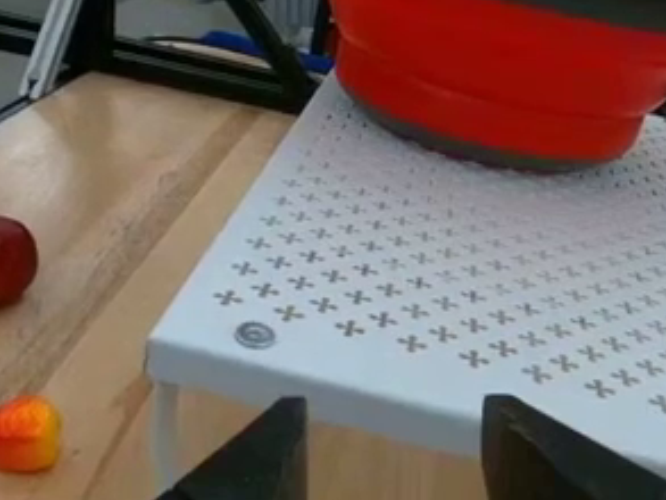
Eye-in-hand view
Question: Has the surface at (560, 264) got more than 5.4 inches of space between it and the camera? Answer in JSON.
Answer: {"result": true}

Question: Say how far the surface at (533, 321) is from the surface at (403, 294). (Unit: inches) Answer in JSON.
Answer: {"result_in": 1.4}

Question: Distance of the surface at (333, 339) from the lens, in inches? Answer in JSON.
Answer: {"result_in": 7.0}

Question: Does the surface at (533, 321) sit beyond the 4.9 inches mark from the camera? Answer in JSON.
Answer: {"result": true}

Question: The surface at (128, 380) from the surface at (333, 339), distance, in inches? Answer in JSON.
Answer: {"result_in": 8.0}

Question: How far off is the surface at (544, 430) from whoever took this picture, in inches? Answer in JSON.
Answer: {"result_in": 3.6}

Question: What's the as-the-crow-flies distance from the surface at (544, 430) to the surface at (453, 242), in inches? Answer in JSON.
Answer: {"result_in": 5.8}

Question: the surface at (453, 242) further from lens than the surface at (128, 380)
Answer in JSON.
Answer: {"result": false}

